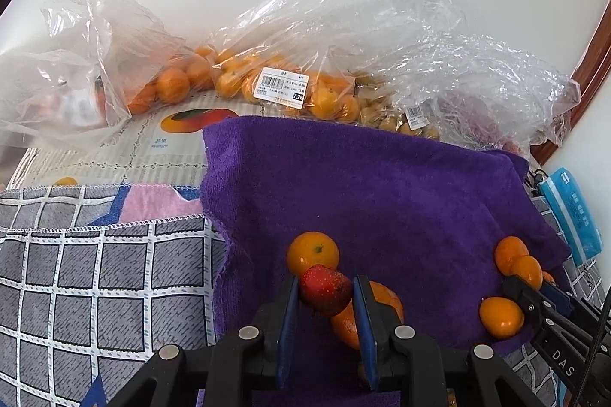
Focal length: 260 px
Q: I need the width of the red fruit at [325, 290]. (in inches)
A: roughly 0.9in
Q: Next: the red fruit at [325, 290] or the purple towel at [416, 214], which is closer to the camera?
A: the red fruit
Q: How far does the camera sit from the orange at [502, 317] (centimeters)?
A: roughly 15.3cm
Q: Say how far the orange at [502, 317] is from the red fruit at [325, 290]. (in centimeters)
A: roughly 14.6cm
